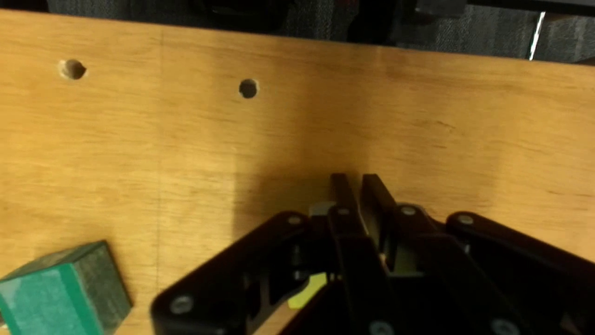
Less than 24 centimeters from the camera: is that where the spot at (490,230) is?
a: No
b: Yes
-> b: Yes
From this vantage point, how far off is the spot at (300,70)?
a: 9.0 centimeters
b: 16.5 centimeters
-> b: 16.5 centimeters
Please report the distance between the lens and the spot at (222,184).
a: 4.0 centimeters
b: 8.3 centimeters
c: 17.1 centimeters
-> c: 17.1 centimeters
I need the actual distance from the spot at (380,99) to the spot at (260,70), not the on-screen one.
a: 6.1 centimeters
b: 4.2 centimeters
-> a: 6.1 centimeters
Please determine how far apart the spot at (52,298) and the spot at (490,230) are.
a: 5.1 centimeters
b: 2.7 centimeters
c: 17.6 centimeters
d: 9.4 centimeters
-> c: 17.6 centimeters
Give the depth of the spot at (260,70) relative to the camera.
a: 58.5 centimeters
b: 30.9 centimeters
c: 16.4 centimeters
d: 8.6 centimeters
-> c: 16.4 centimeters
